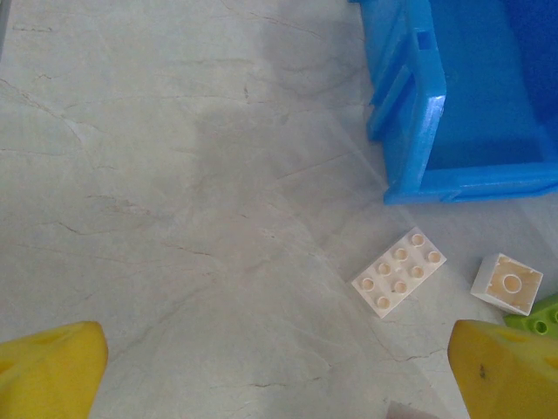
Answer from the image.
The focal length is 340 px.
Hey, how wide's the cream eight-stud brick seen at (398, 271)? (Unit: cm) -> Around 3.2 cm
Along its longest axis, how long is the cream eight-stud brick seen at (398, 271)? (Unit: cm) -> Around 6.3 cm
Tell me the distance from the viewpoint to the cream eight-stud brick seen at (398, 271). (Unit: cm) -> Around 23.8 cm
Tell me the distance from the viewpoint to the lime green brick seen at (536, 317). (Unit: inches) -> Around 9.1 in
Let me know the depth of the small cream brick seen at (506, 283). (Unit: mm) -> Around 233 mm
